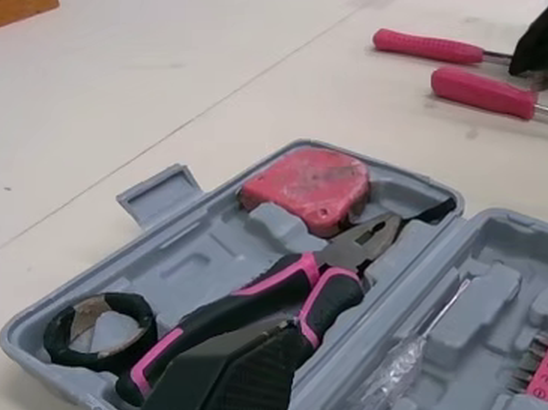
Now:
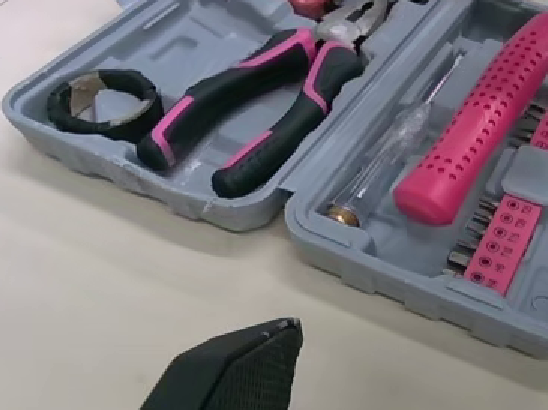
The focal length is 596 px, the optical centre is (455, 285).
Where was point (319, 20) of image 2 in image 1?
[329, 241]
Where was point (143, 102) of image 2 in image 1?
[137, 330]
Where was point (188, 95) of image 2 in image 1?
[179, 326]
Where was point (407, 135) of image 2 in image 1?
[395, 377]
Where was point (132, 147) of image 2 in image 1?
[113, 382]
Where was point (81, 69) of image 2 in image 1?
[89, 293]
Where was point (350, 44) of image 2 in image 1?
[353, 270]
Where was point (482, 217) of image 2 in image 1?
out of view
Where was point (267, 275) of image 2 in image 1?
out of view
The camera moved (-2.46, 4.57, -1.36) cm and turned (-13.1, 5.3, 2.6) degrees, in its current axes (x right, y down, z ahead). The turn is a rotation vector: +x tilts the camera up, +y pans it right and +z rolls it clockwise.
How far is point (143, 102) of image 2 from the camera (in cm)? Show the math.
Same point in image 1: (137, 330)
Lens distortion: small
Corrected for the turn = (137, 330) rotated by (13.1, -5.3, -2.6) degrees = (59, 208)
Disparity in y = 208 - 102 = 106 px
Pixels from centre = 208 - 285 = -77 px
Depth = (focal length * move down - pixels from centre * move ahead) / disparity = (596 * 4.57 - (-77) * (-1.36)) / 106 = (2723.72 - 104.72) / 106 = 2619 / 106 = 24.7 cm
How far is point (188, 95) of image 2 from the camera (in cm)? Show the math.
Same point in image 1: (179, 326)
Lens distortion: small
Corrected for the turn = (179, 326) rotated by (13.1, -5.3, -2.6) degrees = (105, 202)
Disparity in y = 202 - 95 = 107 px
Pixels from centre = 202 - 285 = -83 px
Depth = (focal length * move down - pixels from centre * move ahead) / disparity = (596 * 4.57 - (-83) * (-1.36)) / 107 = (2723.72 - 112.88) / 107 = 2610.84 / 107 = 24.4 cm
